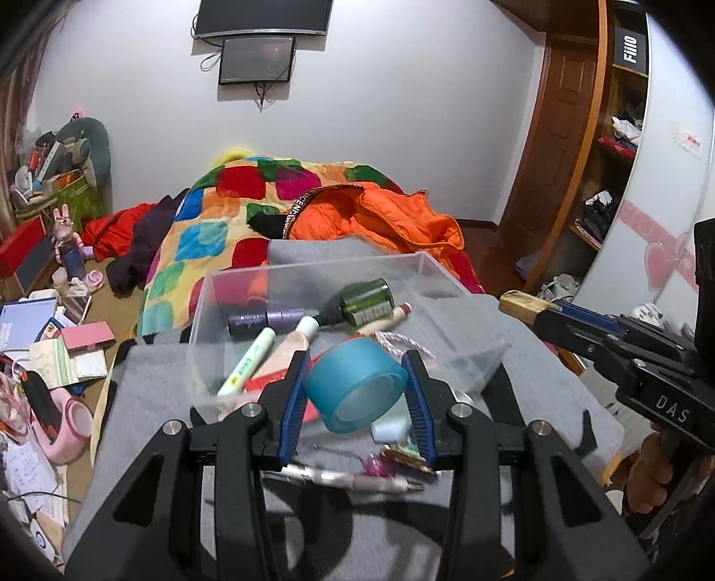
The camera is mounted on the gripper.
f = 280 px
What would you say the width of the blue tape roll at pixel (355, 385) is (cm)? 3.5
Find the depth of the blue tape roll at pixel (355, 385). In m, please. 0.092
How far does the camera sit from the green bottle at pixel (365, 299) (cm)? 29.6
